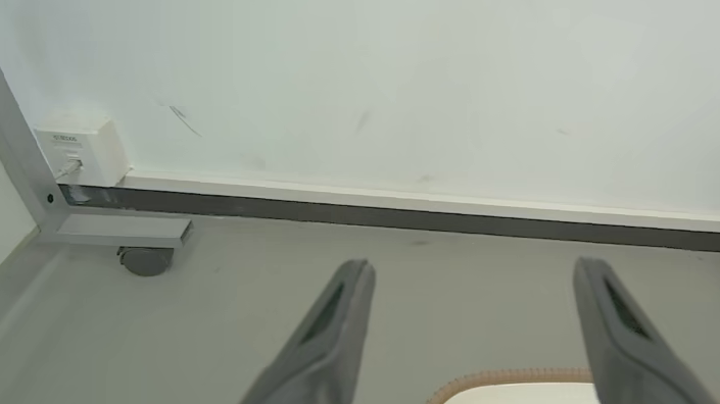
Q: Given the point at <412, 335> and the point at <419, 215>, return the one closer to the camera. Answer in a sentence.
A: The point at <412, 335> is closer to the camera.
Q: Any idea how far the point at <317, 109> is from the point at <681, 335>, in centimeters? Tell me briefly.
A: Around 61.3 centimeters.
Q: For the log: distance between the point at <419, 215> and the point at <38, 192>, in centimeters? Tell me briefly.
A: approx 51.4 centimeters
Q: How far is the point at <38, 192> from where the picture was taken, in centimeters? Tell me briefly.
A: Estimated at 72.3 centimeters.
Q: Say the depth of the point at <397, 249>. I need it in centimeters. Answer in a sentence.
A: The camera is 80.1 centimeters from the point at <397, 249>.
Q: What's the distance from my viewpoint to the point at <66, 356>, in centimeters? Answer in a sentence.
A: The point at <66, 356> sits about 67.8 centimeters away.
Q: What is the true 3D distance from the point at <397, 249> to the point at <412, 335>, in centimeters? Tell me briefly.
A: Best guess: 17.2 centimeters.
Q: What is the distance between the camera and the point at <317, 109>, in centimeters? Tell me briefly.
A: Looks like 73.9 centimeters.
